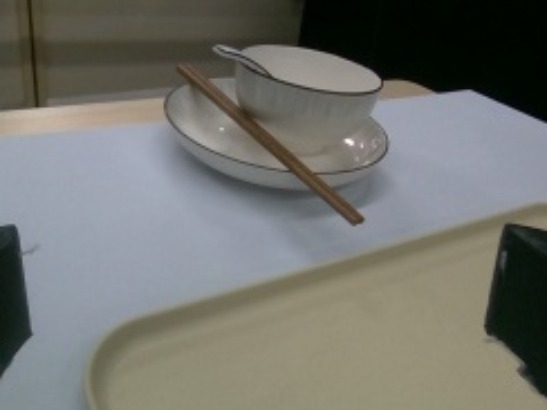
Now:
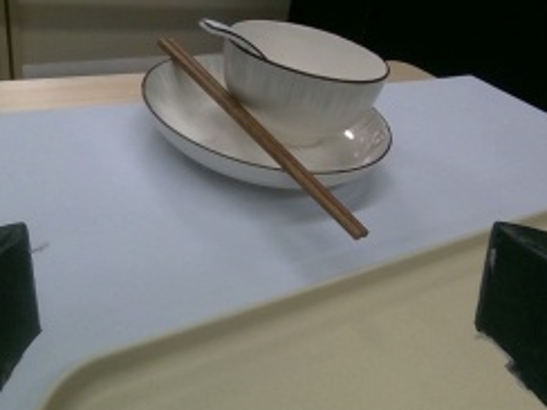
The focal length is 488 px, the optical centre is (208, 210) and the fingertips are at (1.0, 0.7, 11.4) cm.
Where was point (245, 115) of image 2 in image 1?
[255, 126]
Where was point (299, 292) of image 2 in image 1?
[299, 271]
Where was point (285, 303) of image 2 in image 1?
[292, 279]
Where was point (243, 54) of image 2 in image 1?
[252, 74]
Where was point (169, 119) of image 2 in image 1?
[188, 132]
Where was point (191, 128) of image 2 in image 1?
[208, 140]
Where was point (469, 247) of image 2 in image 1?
[463, 235]
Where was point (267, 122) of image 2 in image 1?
[276, 132]
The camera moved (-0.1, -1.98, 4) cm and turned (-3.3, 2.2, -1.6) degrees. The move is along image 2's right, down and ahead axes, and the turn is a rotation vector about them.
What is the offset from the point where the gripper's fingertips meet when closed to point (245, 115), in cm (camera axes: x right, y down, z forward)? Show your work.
Match in image 1: (255, 126)
Lens distortion: small
With the camera's turn undone = (255, 126) rotated by (3.3, -2.2, 1.6) degrees = (239, 98)
Disparity in y = 98 − 115 = -17 px
Pixels from centre = 98 − 210 = -112 px
Depth = (focal length × move down − pixels from centre × move ahead) / disparity = (488 × (-1.98) − (-112) × 4) / (-17) = (-966.24 − (-448)) / (-17) = -518.24 / (-17) = 30.5 cm
Right of the camera = (x − centre x) × depth / focal length = (245 − 208) × 30.5 / 488 = 2.3 cm
Down from the camera = (y − centre y) × depth / focal length = (115 − 210) × 30.5 / 488 = -5.9 cm
Offset = (right, down, depth) − fingertips = (2.3, -5.9, 30.5) − (1.0, 0.7, 11.4) = (1.3, -6.6, 19.1) cm
Is that point where the fingertips would close? no
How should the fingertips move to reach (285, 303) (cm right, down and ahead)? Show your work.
Match in image 1: (292, 279)
Lens distortion: small
With the camera's turn undone = (292, 279) rotated by (3.3, -2.2, 1.6) degrees = (271, 252)
Disparity in y = 252 − 303 = -51 px
Pixels from centre = 252 − 210 = 42 px
Depth = (focal length × move down − pixels from centre × move ahead) / disparity = (488 × (-1.98) − 42 × 4) / (-51) = (-966.24 − 168) / (-51) = -1134.24 / (-51) = 22.2 cm
Right of the camera = (x − centre x) × depth / focal length = (285 − 208) × 22.2 / 488 = 3.5 cm
Down from the camera = (y − centre y) × depth / focal length = (303 − 210) × 22.2 / 488 = 4.2 cm
Offset = (right, down, depth) − fingertips = (3.5, 4.2, 22.2) − (1.0, 0.7, 11.4) = (2.5, 3.5, 10.8) cm
Is that point where the fingertips would close? no
